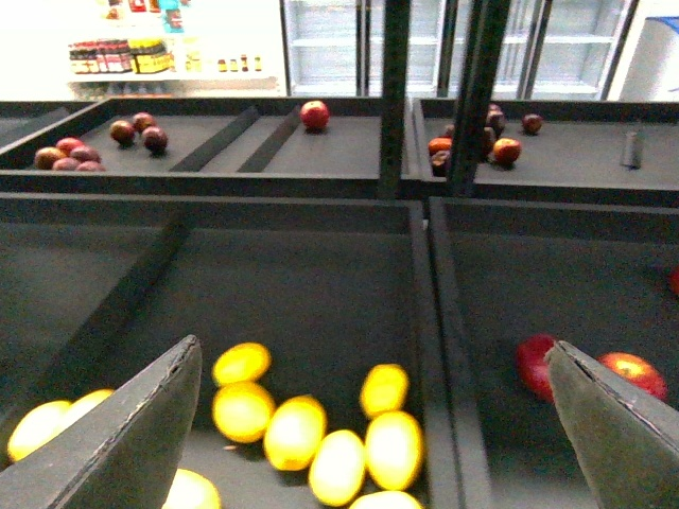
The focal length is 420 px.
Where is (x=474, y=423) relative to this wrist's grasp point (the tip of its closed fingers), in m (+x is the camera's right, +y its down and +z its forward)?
(0.135, 0.152, 0.346)

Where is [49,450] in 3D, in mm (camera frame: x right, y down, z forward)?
(-45, 29, 65)

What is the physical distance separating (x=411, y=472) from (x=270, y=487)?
16.1cm

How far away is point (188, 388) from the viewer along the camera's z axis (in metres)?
0.091

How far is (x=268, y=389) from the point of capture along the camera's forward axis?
0.591 meters

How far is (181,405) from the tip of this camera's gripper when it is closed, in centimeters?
4.4

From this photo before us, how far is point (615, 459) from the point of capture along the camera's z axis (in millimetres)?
80

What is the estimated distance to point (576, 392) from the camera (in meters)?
0.090

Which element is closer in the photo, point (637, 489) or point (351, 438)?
point (637, 489)

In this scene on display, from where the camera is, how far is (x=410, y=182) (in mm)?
915

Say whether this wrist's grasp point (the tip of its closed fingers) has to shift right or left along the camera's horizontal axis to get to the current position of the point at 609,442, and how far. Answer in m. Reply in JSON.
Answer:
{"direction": "right", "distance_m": 0.044}

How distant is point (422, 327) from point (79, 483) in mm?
548

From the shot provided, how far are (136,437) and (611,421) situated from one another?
8.8cm

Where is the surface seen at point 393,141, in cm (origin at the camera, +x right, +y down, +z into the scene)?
(10.0, -22.4, 79.9)

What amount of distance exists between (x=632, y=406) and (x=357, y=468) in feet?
1.411

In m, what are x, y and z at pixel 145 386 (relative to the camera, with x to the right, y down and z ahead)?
(-0.036, 0.024, 0.079)

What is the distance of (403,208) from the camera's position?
2.879ft

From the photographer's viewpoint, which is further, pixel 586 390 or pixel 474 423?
pixel 474 423

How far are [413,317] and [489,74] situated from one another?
0.461 meters

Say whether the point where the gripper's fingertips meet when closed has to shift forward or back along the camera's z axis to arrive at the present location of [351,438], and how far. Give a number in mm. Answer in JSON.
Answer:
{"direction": "forward", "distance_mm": 384}

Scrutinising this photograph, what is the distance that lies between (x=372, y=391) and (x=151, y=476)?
47.8cm

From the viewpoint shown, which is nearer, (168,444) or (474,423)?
(168,444)

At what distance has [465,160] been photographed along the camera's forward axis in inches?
33.41

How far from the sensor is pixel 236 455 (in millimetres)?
506

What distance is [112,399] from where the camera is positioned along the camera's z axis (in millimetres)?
75
